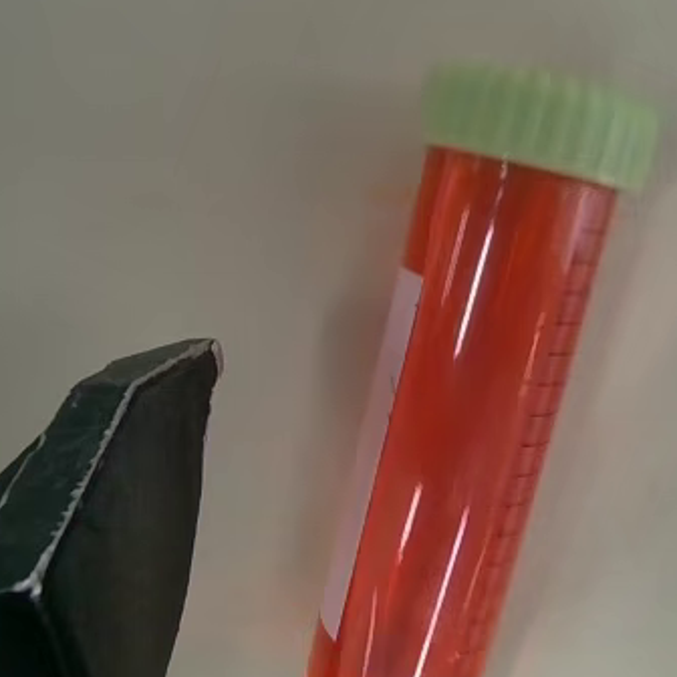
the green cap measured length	0.035 metres
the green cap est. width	0.013 metres
